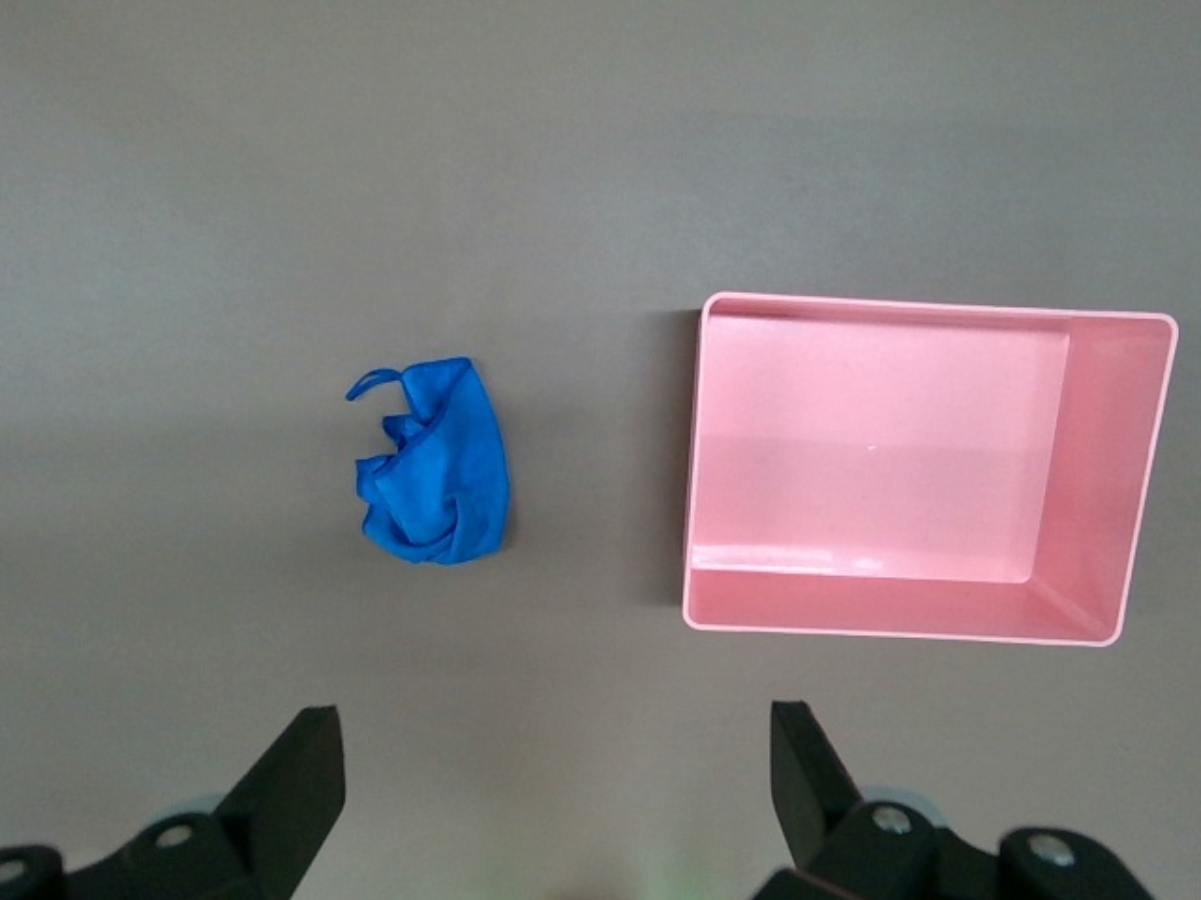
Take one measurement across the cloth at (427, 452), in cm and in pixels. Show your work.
Real size ≈ 16.4 cm
Opposite edges: (414, 364), (445, 564)
Apparent size = √((445 − 414)² + (564 − 364)²) = 202 px
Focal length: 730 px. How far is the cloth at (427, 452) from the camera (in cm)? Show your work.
Distance = focal length × real size / apparent size = 730 × 16.4 / 202 = 59.3 cm
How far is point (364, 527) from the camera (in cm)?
59.4
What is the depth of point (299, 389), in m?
0.604
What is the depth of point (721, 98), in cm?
55.4
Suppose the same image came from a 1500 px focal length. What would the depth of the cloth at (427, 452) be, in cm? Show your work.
Distance = focal length × real size / apparent size = 1500 × 16.4 / 202 = 121.8 cm
